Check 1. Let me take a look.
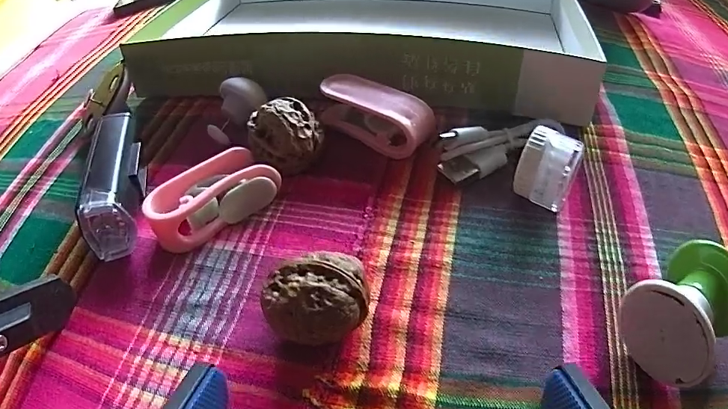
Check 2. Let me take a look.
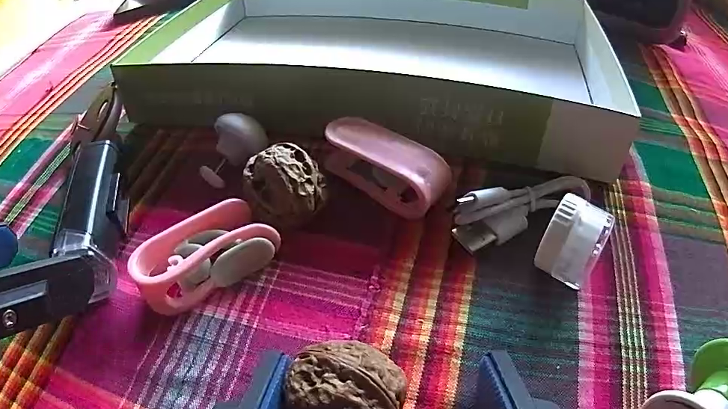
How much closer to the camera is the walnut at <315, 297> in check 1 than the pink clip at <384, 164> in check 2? 3.7 centimeters
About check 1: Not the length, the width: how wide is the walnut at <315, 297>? 2.9 centimeters
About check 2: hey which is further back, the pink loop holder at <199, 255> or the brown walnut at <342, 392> the pink loop holder
